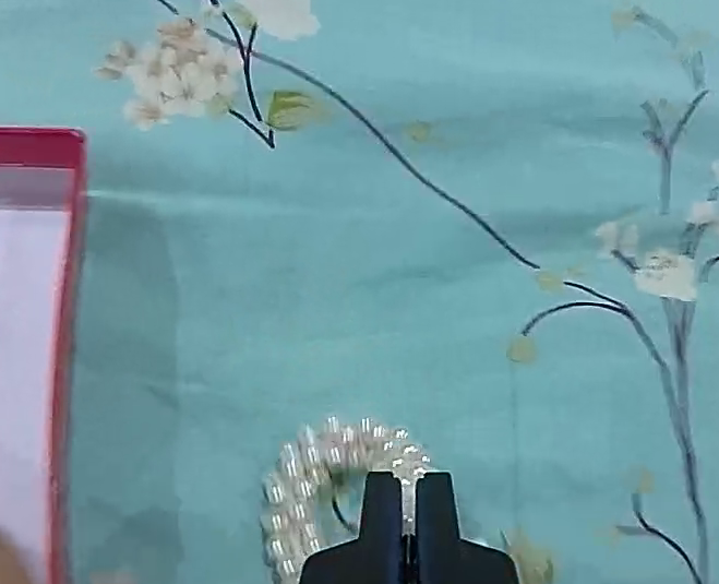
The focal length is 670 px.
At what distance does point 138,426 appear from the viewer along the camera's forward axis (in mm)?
166

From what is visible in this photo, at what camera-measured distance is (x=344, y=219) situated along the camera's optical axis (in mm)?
203

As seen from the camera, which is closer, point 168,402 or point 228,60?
point 168,402

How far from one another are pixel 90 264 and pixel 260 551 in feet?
0.30

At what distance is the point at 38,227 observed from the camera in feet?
0.57

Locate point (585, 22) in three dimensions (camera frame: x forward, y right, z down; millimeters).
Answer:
(245, 89, -109)

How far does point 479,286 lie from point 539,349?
0.03m

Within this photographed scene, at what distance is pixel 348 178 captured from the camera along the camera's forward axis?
208 mm

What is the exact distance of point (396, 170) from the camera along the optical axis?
0.21 metres

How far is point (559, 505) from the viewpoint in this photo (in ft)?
0.57

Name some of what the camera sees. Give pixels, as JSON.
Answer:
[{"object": "white pearl bracelet", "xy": [307, 488]}]

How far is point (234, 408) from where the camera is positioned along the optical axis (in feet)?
0.58

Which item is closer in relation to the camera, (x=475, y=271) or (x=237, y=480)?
(x=237, y=480)

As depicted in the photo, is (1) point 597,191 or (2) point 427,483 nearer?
(2) point 427,483

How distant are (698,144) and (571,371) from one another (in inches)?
4.36

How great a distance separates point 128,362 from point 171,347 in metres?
0.01

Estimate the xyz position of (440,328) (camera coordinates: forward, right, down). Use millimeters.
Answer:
(195, 23, 10)

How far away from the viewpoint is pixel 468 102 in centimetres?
22.2
